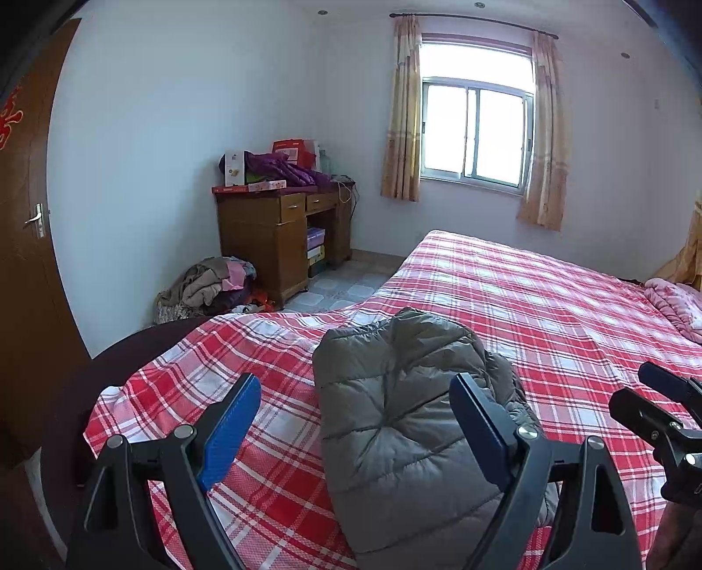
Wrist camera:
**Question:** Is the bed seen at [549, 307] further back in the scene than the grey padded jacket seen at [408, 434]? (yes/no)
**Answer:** yes

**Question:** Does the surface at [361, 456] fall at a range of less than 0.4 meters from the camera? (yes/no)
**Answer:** yes

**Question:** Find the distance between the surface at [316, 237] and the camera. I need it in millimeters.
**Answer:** approx. 2013 millimeters

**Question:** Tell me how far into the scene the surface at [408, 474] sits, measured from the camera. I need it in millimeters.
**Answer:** approx. 204 millimeters

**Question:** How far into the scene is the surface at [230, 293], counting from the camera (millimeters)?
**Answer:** approx. 1490 millimeters

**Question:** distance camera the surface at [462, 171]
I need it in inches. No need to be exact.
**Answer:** approx. 78 inches

